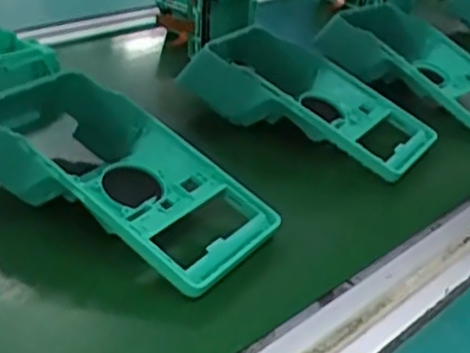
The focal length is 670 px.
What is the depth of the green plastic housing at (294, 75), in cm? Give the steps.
Opposite edges: (195, 53), (422, 156)
Physical size ≈ 18.3 cm
Size in pixels = sqrt((422 - 195)^2 + (156 - 53)^2) = 249 px
Distance from the camera = focal length * physical size / size in pixels = 670 * 18.3 / 249 = 49.2 cm
